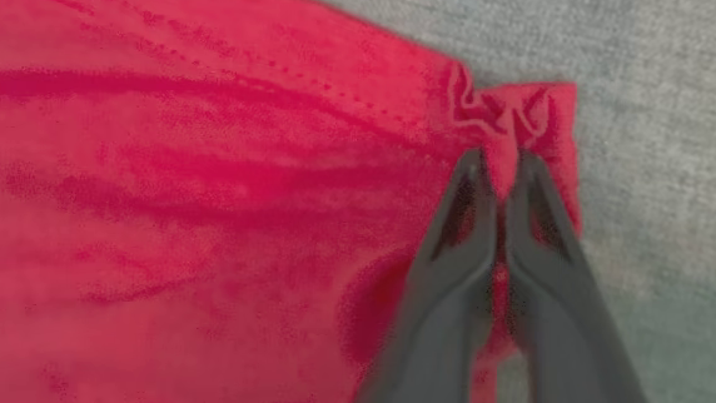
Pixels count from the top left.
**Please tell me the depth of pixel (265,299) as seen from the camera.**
118 millimetres.

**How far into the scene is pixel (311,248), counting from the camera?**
116 millimetres.

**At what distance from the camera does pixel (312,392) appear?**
117 millimetres.

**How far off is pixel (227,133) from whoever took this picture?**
117 millimetres.

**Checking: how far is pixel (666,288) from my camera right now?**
103 millimetres.

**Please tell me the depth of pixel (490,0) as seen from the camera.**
104 millimetres.

